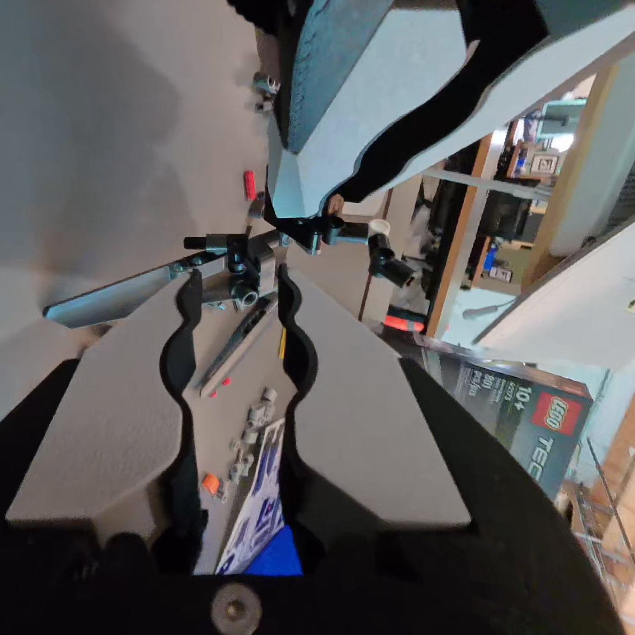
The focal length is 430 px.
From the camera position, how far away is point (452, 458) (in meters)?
0.078

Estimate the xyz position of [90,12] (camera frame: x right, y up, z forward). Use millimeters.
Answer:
(-71, 95, 122)

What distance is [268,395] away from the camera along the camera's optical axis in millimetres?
335

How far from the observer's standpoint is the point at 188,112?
0.572ft

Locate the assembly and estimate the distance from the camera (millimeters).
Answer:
(316, 233), 165 millimeters

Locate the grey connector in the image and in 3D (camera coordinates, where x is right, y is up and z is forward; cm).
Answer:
(248, 299), at (-3.1, 0.7, 17.9)

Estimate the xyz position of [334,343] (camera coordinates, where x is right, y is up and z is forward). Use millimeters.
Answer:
(2, -6, 100)

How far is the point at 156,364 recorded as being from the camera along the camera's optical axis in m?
0.087

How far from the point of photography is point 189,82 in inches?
6.69

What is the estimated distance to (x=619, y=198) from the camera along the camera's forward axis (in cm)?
32.6

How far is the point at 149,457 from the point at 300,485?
0.084 feet

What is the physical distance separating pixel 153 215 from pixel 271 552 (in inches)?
15.99

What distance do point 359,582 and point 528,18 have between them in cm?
10.9

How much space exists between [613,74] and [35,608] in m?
0.374

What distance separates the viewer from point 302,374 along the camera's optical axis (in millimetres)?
104

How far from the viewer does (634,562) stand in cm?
537.7
